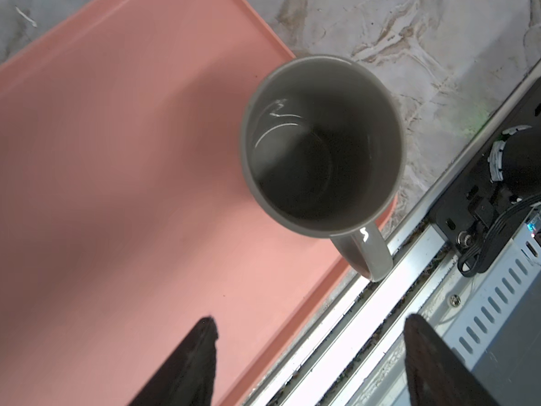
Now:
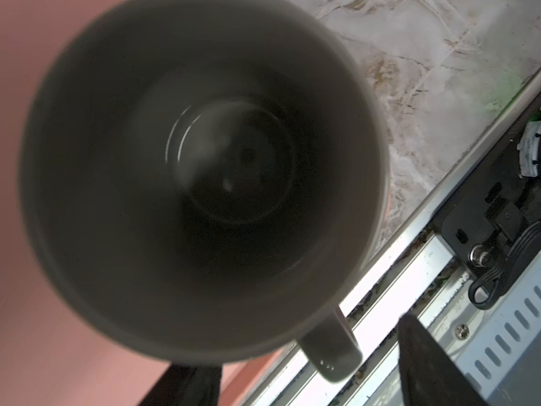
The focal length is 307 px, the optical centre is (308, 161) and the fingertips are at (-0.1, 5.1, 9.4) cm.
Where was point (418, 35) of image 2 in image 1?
[413, 80]
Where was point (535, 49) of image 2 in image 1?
[496, 92]
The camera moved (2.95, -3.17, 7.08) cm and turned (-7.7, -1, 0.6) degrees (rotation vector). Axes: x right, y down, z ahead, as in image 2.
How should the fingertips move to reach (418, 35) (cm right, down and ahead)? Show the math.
Match in image 1: (413, 80)
Lens distortion: small
Without the rotation = (413, 80) rotated by (7.7, 1, -0.6) degrees = (423, 32)
Shift in x = 423 - 418 = 5 px, too small to triangulate
Depth by eye ~ 20.2 cm
Right of the camera ~ 7.2 cm
Down from the camera ~ -7.8 cm
Offset = (right, down, depth) - fingertips = (7.2, -7.8, 20.2) - (-0.1, 5.1, 9.4) = (7.3, -12.9, 10.8) cm
If I closed now, would that point be between the fingertips? no
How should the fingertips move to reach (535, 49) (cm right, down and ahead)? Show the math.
Match in image 1: (496, 92)
Lens distortion: small
Without the rotation = (496, 92) rotated by (7.7, 1, -0.6) degrees = (510, 44)
Shift in x = 510 - 535 = -25 px
Pixels from centre = 510 - 308 = 202 px
Depth = (focal length * move right - pixels from centre * move ahead) / shift = (307 * 2.95 - 202 * 7.08) / (-25) = (905.65 - 1430.16) / (-25) = -524.51 / (-25) = 21.0 cm
Right of the camera ~ 15.6 cm
Down from the camera ~ -7.2 cm
Offset = (right, down, depth) - fingertips = (15.6, -7.2, 21.0) - (-0.1, 5.1, 9.4) = (15.7, -12.3, 11.6) cm
If I closed now, would that point be between the fingertips? no
